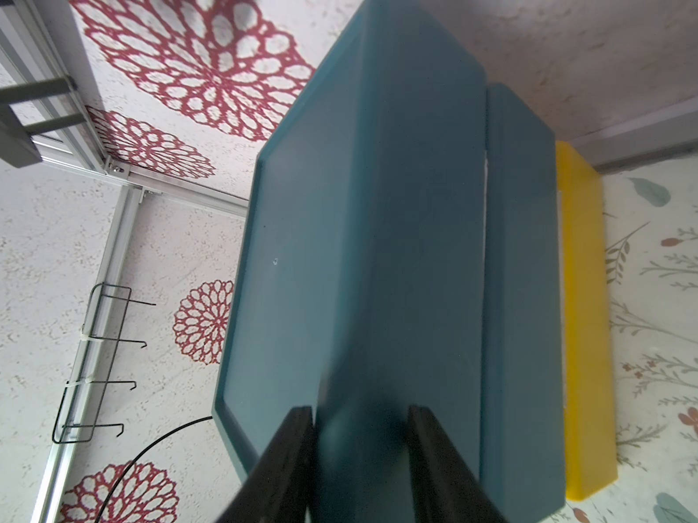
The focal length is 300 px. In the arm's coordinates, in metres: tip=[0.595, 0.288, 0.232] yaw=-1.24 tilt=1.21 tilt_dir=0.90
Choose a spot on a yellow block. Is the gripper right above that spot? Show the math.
Yellow block: pixel (589, 387)
Where the gripper would land: (361, 426)
Offset right in the image: about 0.010 m
Offset up in the image: about 0.017 m
Image right, in the arm's axes = (cos(yaw), sin(yaw)) = (cos(-1.24), sin(-1.24)) = (0.325, -0.946)
Image up, in the arm's axes = (-sin(yaw), cos(yaw)) = (0.946, 0.325)
Move = offset right * image right + offset up * image up = 0.010 * (0.325, -0.946) + 0.017 * (0.946, 0.325) = (0.019, -0.004) m
New position = tip + move = (0.595, 0.288) + (0.019, -0.004) = (0.614, 0.284) m
Distance to move = sqrt(0.019^2 + (-0.004)^2) = 0.019 m
Lined up (within 0.02 m)? 0.019 < 0.02, so yes
